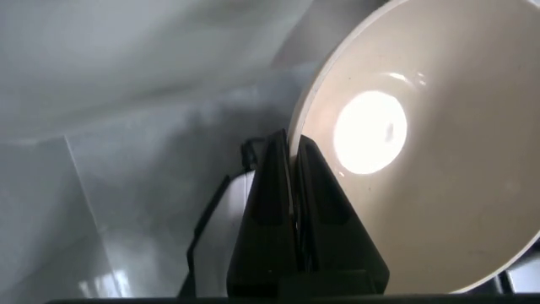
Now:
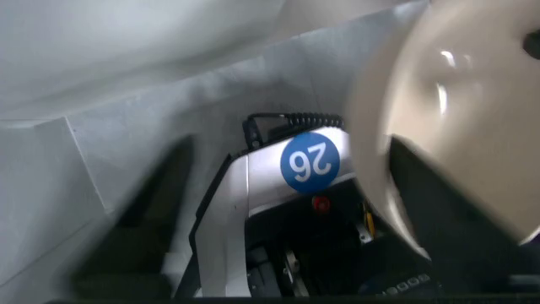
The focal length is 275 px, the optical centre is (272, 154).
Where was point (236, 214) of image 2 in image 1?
[232, 233]
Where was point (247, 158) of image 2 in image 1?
[245, 178]
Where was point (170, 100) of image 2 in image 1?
[169, 124]
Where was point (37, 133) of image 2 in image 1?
[40, 150]
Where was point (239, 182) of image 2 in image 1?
[237, 201]
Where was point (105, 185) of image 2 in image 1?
[99, 203]
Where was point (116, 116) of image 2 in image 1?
[116, 137]
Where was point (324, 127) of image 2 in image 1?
hidden
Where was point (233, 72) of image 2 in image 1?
[229, 99]
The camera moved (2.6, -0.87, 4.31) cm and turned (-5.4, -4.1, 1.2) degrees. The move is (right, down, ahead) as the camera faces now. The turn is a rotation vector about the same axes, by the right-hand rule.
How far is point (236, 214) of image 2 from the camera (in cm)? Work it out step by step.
Match in image 1: (232, 233)
Lens distortion: small
Corrected for the turn = (232, 233) rotated by (5.4, 4.1, -1.2) degrees = (254, 206)
Disparity in x = 254 - 236 = 18 px
Pixels from centre = 254 - 272 = -18 px
Depth = (focal length * move right - pixels from centre * move ahead) / disparity = (275 * 2.6 - (-18) * 4.31) / 18 = (715 - (-77.58)) / 18 = 792.58 / 18 = 44.0 cm
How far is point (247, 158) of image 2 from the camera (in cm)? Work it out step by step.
Match in image 1: (245, 178)
Lens distortion: small
Corrected for the turn = (245, 178) rotated by (5.4, 4.1, -1.2) degrees = (265, 152)
Disparity in x = 265 - 247 = 18 px
Pixels from centre = 265 - 272 = -7 px
Depth = (focal length * move right - pixels from centre * move ahead) / disparity = (275 * 2.6 - (-7) * 4.31) / 18 = (715 - (-30.17)) / 18 = 745.17 / 18 = 41.4 cm
